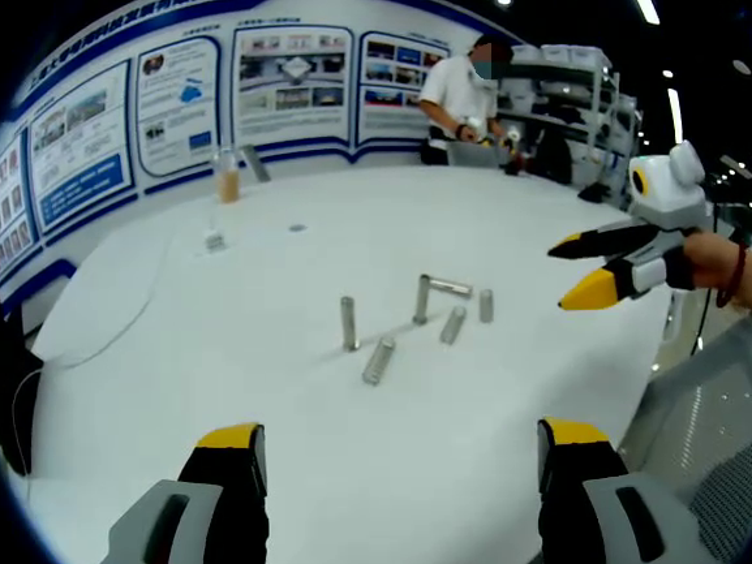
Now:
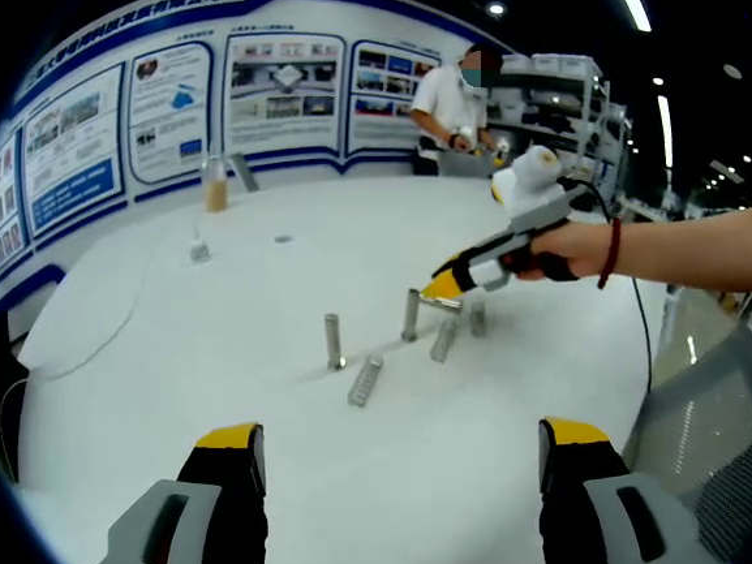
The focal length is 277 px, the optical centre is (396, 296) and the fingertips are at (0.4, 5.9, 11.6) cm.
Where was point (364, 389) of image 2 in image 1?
[377, 369]
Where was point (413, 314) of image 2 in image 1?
[424, 299]
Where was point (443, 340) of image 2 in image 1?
[453, 324]
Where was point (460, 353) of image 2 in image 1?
[469, 337]
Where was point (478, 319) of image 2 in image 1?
[487, 305]
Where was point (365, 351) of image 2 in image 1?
[378, 333]
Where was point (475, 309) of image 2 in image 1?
[483, 295]
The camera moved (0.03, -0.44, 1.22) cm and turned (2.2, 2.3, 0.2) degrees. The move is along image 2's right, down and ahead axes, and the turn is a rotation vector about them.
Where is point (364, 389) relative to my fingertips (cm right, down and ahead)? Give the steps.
Same point in image 1: (377, 369)
Lens distortion: small
Corrected for the turn = (377, 369) rotated by (-2.2, -2.3, -0.2) degrees = (366, 381)
Shift in y = 381 - 389 = -8 px, too small to triangulate
Depth by eye ≈ 23.0 cm
Right of the camera ≈ -2.8 cm
Down from the camera ≈ 8.2 cm
Offset = (right, down, depth) - fingertips = (-2.8, 8.2, 23.0) - (0.4, 5.9, 11.6) = (-3.2, 2.3, 11.4) cm
Would closing now pinch that exact spot? no
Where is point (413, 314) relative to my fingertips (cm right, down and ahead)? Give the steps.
Same point in image 1: (424, 299)
Lens distortion: small
Corrected for the turn = (424, 299) rotated by (-2.2, -2.3, -0.2) degrees = (413, 310)
Shift in y = 310 - 314 = -4 px, too small to triangulate
Depth by eye ≈ 27.4 cm
Right of the camera = (x - centre x) · depth / focal length = (413 - 396) · 27.4 / 277 = 1.7 cm
Down from the camera = (y - centre y) · depth / focal length = (314 - 296) · 27.4 / 277 = 1.8 cm
Offset = (right, down, depth) - fingertips = (1.7, 1.8, 27.4) - (0.4, 5.9, 11.6) = (1.3, -4.1, 15.8) cm
Would closing now pinch that exact spot? no
